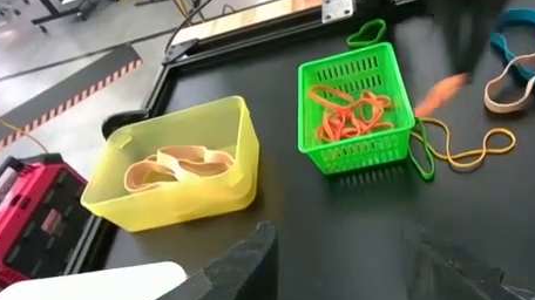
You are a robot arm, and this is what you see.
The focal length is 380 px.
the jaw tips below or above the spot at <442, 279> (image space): above
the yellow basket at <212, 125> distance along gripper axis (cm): 36.3
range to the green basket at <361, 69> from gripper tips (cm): 39.4
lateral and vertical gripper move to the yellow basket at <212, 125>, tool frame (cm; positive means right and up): (-12.6, -5.1)
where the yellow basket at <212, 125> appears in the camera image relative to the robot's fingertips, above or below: above
